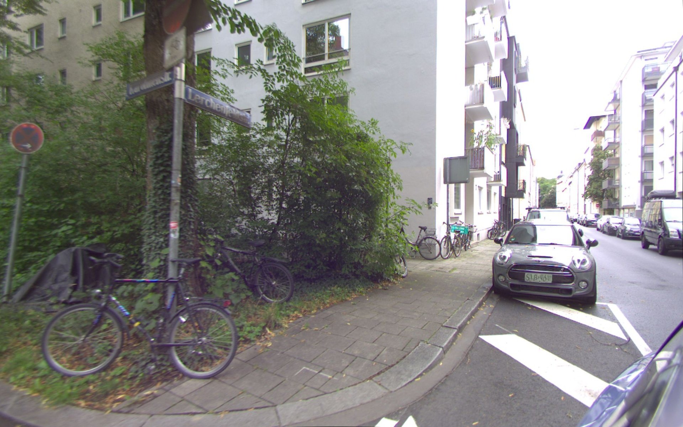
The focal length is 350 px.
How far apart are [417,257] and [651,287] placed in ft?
17.6

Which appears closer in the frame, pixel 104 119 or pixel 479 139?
pixel 104 119

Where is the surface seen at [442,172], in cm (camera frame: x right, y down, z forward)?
(345, -117, 1155)

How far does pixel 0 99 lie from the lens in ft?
24.7

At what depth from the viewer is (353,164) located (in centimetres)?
619

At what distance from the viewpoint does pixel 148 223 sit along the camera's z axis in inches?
164

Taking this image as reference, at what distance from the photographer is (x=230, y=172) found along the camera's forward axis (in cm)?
657

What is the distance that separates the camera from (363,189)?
6.68 m

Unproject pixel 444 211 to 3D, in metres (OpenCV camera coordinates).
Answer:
(3.54, 0.05, 11.69)

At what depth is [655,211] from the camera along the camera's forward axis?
16.5 metres

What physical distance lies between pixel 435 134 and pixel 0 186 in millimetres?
10249

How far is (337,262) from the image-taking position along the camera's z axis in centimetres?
706

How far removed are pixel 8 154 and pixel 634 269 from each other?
14177 mm

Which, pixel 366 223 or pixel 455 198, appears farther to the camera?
pixel 455 198

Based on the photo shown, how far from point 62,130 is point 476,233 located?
53.0 feet

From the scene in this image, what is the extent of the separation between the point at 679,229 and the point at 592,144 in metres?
73.4

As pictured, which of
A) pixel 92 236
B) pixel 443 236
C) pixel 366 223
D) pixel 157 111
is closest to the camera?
pixel 157 111

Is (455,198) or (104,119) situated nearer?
(104,119)

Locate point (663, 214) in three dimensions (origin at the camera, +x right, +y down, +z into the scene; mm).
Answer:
(13956, 212, 15092)

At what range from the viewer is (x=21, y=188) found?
18.5 ft

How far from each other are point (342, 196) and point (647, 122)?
46616 mm

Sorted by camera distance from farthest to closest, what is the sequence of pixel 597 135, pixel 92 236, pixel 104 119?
pixel 597 135
pixel 92 236
pixel 104 119

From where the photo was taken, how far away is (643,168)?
39.6 metres
